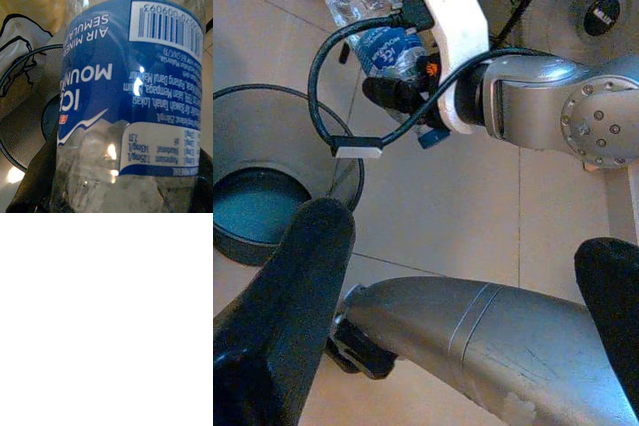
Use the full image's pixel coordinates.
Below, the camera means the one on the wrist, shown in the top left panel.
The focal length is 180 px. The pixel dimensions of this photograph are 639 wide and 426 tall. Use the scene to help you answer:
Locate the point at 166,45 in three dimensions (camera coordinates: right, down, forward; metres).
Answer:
(0.020, -0.020, 0.061)

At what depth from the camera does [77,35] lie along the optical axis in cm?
6.7

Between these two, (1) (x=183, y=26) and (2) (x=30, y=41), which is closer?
(1) (x=183, y=26)

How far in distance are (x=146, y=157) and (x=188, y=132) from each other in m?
0.018

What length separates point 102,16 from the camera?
0.062 meters

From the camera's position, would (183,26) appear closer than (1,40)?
Yes

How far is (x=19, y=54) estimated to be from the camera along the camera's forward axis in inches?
13.97

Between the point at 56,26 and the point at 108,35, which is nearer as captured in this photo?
the point at 108,35

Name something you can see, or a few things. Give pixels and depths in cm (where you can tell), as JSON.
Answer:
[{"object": "bin", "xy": [16, 128]}, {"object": "blue label", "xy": [136, 75], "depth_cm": 5.9}]

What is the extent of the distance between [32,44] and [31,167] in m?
0.368

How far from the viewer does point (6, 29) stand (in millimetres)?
296

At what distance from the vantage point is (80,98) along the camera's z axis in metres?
0.062

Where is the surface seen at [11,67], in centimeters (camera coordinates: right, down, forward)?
(-18.7, -7.7, 35.3)

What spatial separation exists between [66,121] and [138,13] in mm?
44

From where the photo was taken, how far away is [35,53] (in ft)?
1.234

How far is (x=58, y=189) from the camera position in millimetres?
61

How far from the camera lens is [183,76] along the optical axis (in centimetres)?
6.3

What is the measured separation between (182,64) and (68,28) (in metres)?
0.045
